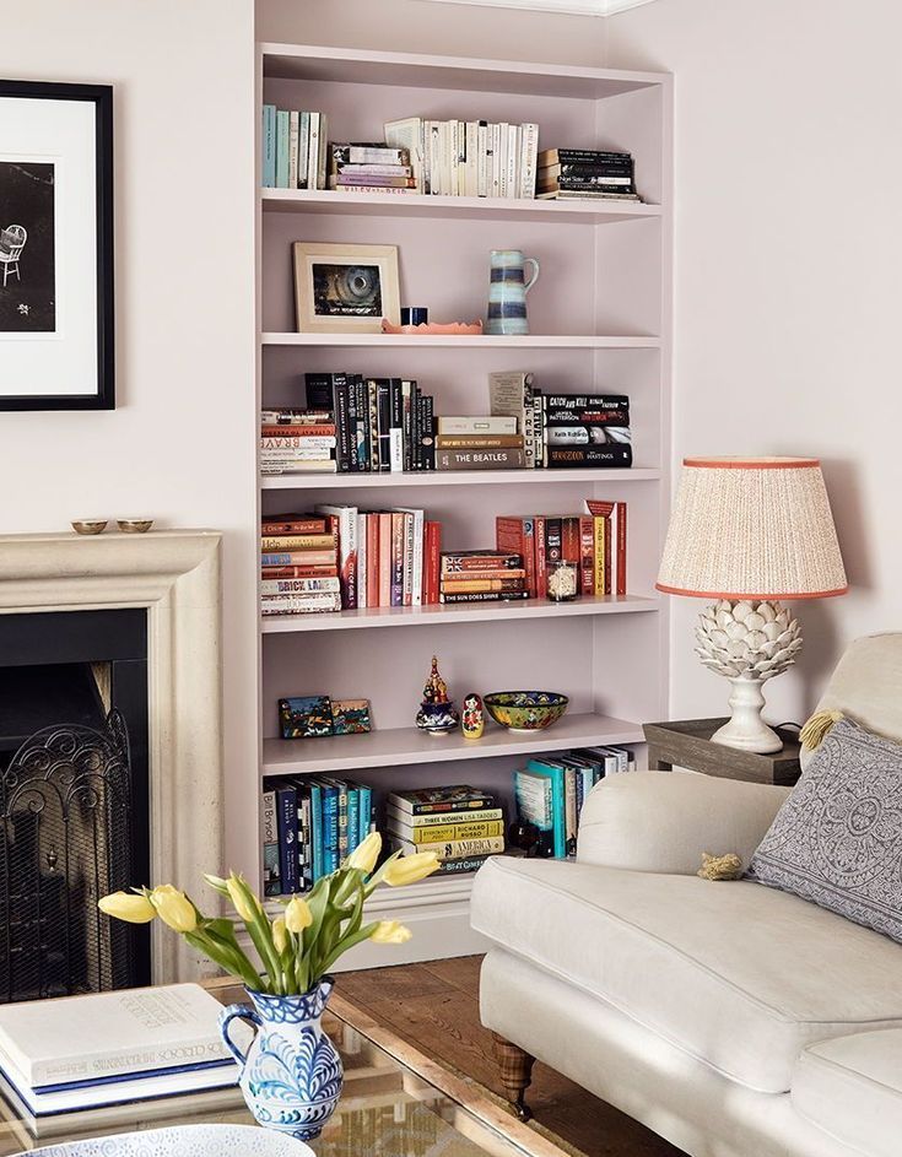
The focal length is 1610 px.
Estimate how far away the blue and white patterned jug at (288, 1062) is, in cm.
198.1
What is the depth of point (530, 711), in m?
4.36
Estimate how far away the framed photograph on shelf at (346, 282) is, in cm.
422.3
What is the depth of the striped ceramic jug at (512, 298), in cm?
428.9
